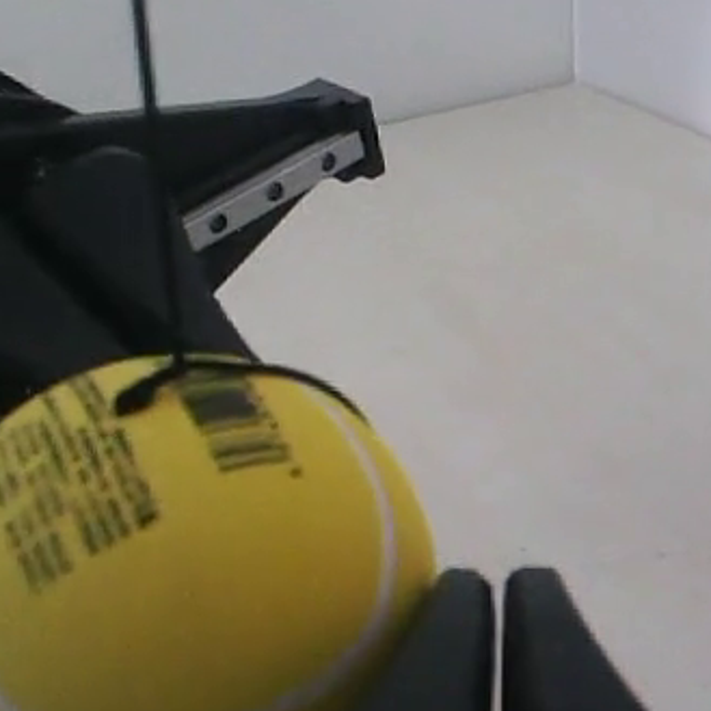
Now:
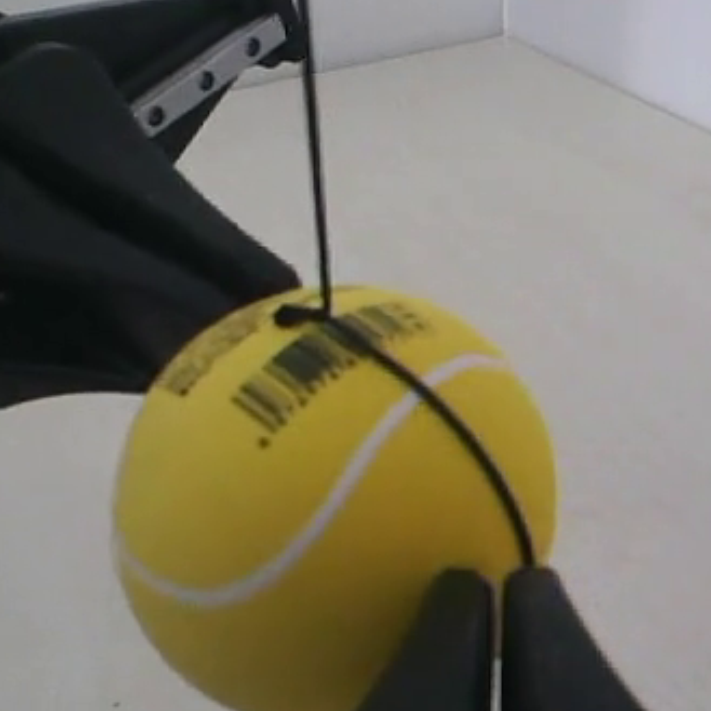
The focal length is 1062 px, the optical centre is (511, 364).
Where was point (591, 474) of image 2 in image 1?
[660, 515]
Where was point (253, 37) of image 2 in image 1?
moved
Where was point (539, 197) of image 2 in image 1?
[608, 237]
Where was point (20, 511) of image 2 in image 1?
hidden
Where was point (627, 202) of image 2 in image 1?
[700, 239]
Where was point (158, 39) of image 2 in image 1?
moved
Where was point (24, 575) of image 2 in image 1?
hidden
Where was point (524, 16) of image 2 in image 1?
[594, 61]
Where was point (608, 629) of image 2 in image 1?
[678, 678]
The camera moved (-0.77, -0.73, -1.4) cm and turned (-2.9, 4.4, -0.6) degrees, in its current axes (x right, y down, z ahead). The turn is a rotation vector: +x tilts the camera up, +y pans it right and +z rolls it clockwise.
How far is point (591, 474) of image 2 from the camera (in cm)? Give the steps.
In image 1: (660, 515)
Lens distortion: small
Without the rotation = (660, 515) rotated by (2.9, -4.4, 0.6) degrees = (576, 461)
Disparity in x = 576 - 591 = -15 px
Pixels from centre = 576 - 511 = 65 px
Depth = (focal length * move right - pixels from centre * move ahead) / disparity = (1062 * (-0.77) - 65 * (-1.4)) / (-15) = (-817.74 - (-91)) / (-15) = -726.74 / (-15) = 48.4 cm
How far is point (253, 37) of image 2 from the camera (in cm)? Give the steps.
In image 1: it moved, so can't triangulate
Depth ~ 25.3 cm
